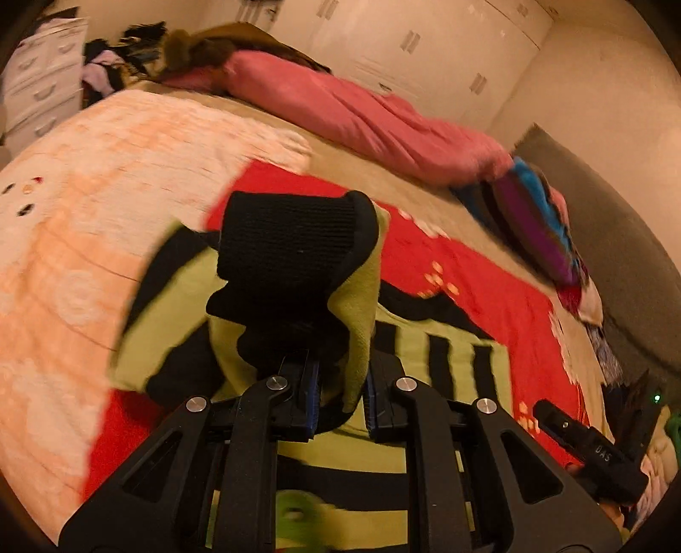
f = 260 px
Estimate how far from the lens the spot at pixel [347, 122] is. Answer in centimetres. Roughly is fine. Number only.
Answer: 63
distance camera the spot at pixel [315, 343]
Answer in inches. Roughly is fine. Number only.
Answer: 4
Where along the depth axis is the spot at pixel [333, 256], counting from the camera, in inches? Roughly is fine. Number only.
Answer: 3
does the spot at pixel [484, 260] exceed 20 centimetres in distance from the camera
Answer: yes
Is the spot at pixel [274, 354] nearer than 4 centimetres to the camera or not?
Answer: no
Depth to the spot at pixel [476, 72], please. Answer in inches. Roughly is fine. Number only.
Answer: 69
